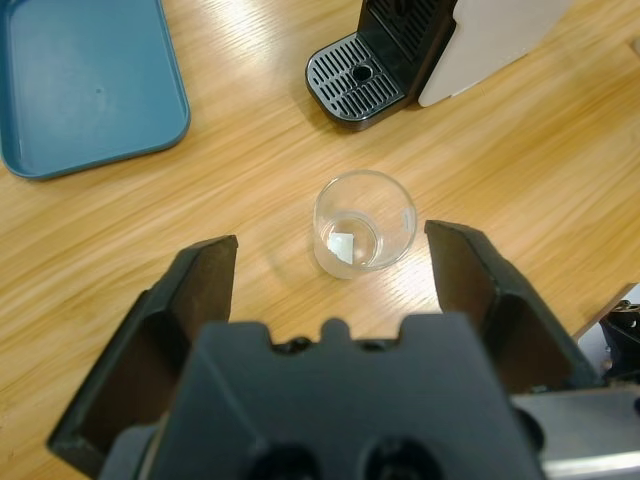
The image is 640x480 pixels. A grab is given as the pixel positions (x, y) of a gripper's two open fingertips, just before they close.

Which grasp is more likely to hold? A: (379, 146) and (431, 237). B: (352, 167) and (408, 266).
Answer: B

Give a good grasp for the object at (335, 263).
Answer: [[314, 189], [410, 260]]

